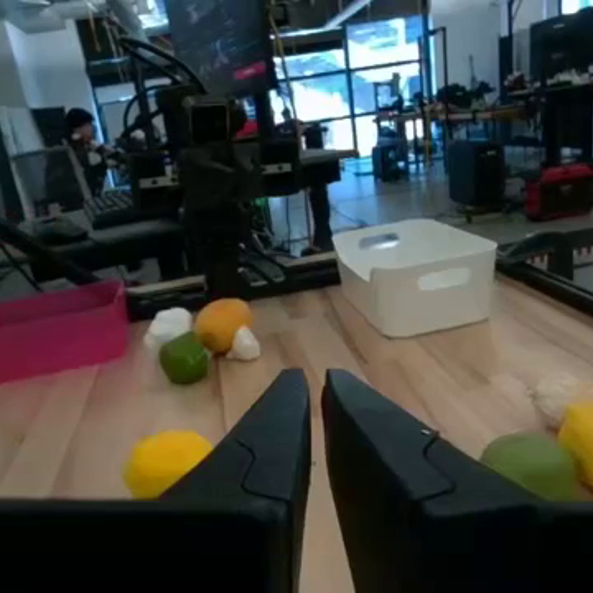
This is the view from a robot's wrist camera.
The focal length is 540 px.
Query: Straight-line check: does the yellow fruit @ <170, 452> lie more than 10 cm from the fingertips?
[A] No [B] Yes
Result: [B]
Query: What horizontal direction in the frame should the green oval fruit @ <524, 455> be shifted so that it lines up with the gripper?
[A] right [B] left
Result: [B]
Query: Is the gripper's fingertip position past the green oval fruit @ <524, 455> after moving 9 cm forward?
[A] No [B] Yes
Result: [A]
